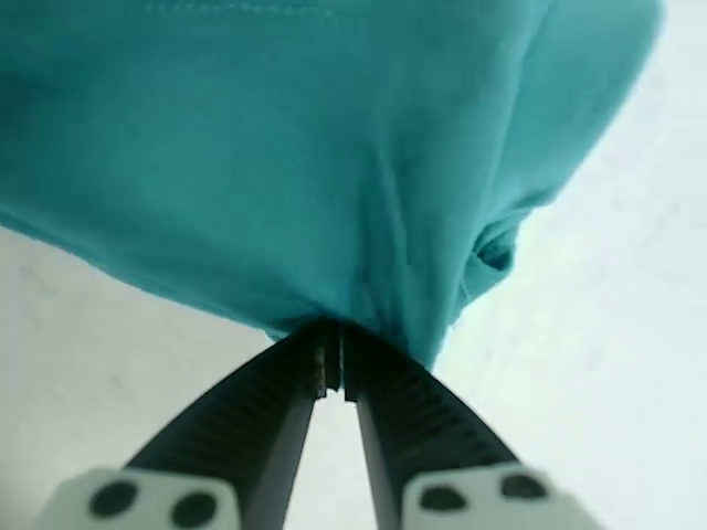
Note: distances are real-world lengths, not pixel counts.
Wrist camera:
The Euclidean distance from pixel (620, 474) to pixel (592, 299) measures 3 inches.
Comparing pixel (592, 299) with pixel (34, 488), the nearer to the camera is pixel (592, 299).
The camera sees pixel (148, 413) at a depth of 6 inches.
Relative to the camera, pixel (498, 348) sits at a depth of 5 inches.
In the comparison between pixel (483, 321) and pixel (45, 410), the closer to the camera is pixel (483, 321).
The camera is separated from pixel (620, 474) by 6 inches.
